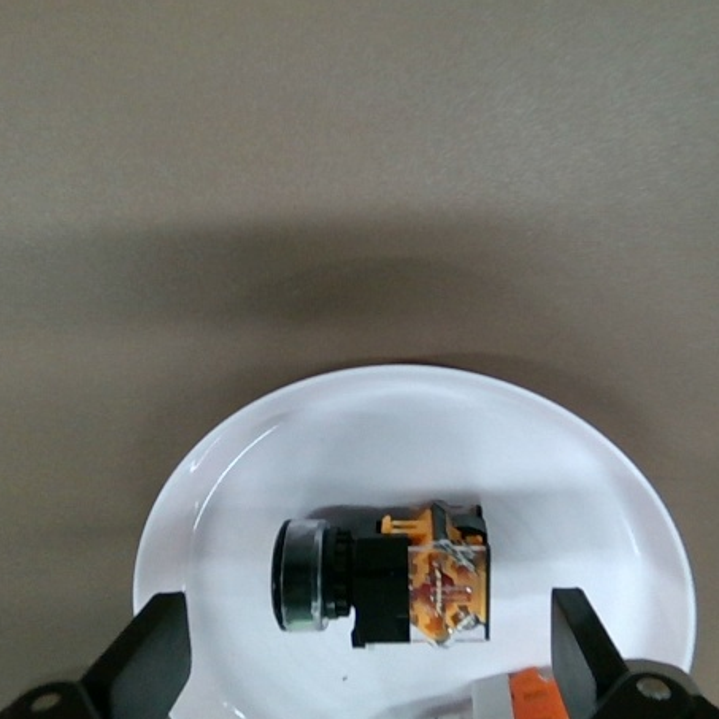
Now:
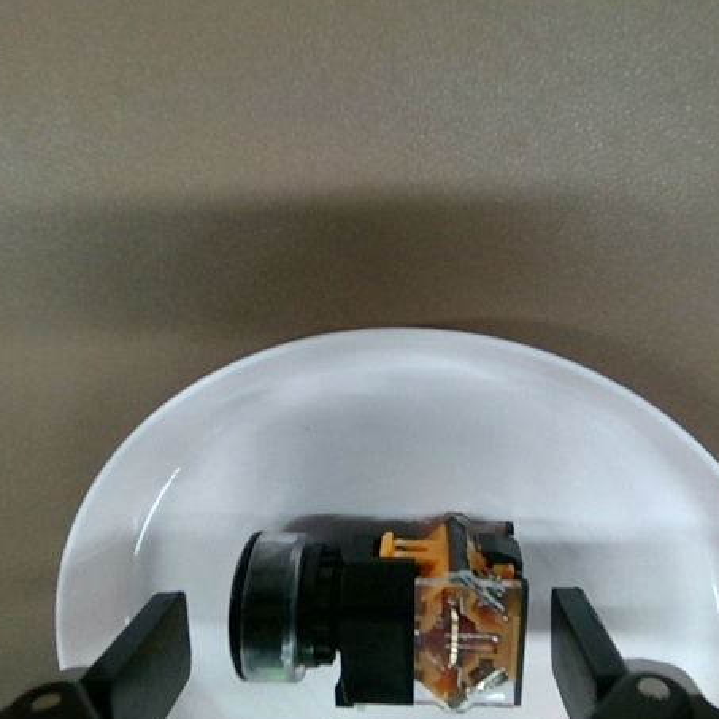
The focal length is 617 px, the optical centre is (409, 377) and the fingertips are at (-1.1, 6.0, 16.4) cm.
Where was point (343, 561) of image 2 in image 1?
[353, 538]
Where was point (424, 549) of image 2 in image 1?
[414, 527]
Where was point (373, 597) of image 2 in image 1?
[377, 563]
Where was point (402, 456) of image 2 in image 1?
[396, 457]
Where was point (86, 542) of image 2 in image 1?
[156, 531]
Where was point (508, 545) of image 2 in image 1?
[477, 521]
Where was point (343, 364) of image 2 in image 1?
[350, 391]
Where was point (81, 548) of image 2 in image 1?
[153, 535]
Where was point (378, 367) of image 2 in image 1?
[377, 392]
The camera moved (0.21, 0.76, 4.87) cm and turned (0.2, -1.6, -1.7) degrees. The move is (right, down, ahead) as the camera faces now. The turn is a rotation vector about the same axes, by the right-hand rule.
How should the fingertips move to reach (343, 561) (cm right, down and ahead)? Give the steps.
Match in image 1: (353, 538)
Lens distortion: small
Corrected for the turn = (353, 538) rotated by (-0.2, 1.6, 1.7) degrees = (366, 538)
Disparity in x = 366 - 343 = 23 px
Pixels from centre = 366 - 409 = -43 px
Depth = (focal length * move right - pixels from centre * move ahead) / disparity = (617 * 0.21 - (-43) * 4.87) / 23 = (129.57 - (-209.41)) / 23 = 338.98 / 23 = 14.7 cm
Right of the camera = (x - centre x) * depth / focal length = (343 - 409) * 14.7 / 617 = -1.6 cm
Down from the camera = (y - centre y) * depth / focal length = (561 - 377) * 14.7 / 617 = 4.4 cm
From the fingertips = (right, down, depth) - fingertips = (-1.6, 4.4, 14.7) - (-1.1, 6.0, 16.4) = (-0.5, -1.6, -1.7) cm
Between the fingers? maybe
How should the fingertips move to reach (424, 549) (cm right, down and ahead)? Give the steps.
Match in image 1: (414, 527)
Lens distortion: small
Corrected for the turn = (414, 527) rotated by (-0.2, 1.6, 1.7) degrees = (427, 530)
Disparity in y = 530 - 549 = -19 px
Pixels from centre = 530 - 377 = 153 px
Depth = (focal length * move down - pixels from centre * move ahead) / disparity = (617 * 0.76 - 153 * 4.87) / (-19) = (468.92 - 745.11) / (-19) = -276.19 / (-19) = 14.5 cm
Right of the camera = (x - centre x) * depth / focal length = (424 - 409) * 14.5 / 617 = 0.4 cm
Down from the camera = (y - centre y) * depth / focal length = (549 - 377) * 14.5 / 617 = 4.0 cm
From the fingertips = (right, down, depth) - fingertips = (0.4, 4.0, 14.5) - (-1.1, 6.0, 16.4) = (1.5, -2.0, -1.9) cm
Between the fingers? no
